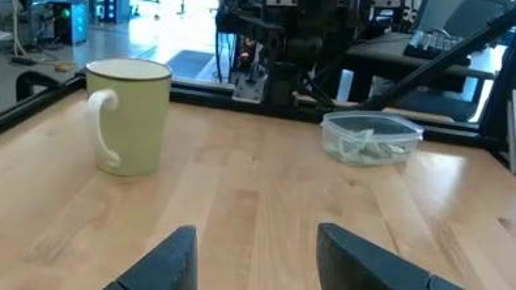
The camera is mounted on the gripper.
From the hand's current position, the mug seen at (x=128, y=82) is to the left.
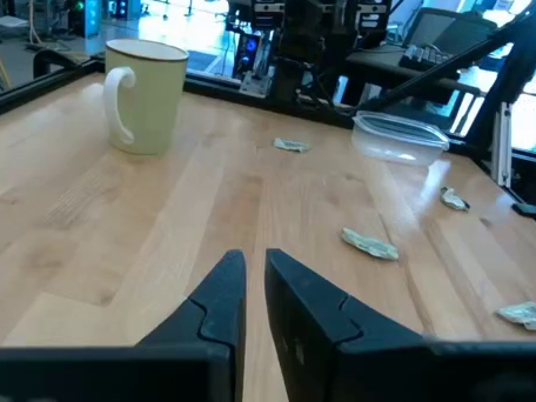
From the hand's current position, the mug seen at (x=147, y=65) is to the left.
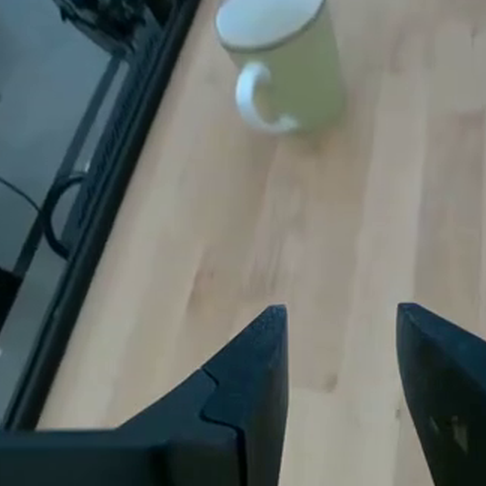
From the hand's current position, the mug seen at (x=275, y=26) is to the left.
